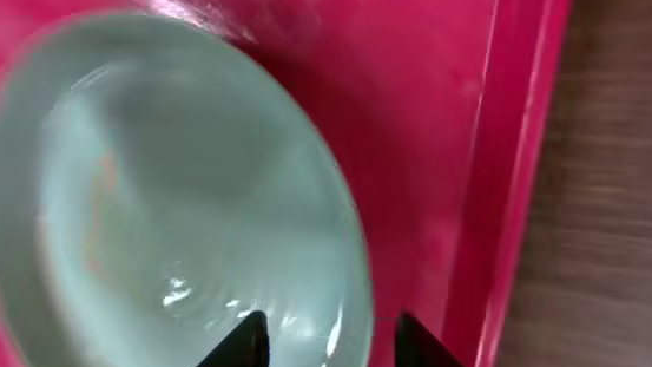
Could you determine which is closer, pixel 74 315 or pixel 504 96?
pixel 504 96

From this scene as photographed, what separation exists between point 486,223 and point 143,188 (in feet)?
0.389

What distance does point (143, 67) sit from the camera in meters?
0.129

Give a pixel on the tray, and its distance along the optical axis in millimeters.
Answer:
(430,118), 117 millimeters

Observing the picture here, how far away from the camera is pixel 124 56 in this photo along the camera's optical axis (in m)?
0.129

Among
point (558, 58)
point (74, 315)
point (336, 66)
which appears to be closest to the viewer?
point (558, 58)

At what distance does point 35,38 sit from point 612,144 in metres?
0.218

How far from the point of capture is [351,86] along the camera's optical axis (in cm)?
12.4

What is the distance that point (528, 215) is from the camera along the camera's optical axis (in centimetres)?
11.2

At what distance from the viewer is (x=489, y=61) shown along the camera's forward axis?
0.358ft

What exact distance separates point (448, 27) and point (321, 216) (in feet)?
0.230

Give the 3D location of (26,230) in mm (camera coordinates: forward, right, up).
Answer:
(152, -119, -19)

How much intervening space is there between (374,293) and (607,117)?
0.087m

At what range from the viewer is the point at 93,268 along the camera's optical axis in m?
0.150

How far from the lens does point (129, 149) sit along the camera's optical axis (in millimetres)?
139

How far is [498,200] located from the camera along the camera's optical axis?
0.362 feet

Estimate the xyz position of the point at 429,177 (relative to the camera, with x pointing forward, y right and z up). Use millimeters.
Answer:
(120, 33, 2)

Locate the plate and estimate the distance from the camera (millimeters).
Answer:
[159, 190], 140 millimeters

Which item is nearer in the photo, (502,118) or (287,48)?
(502,118)
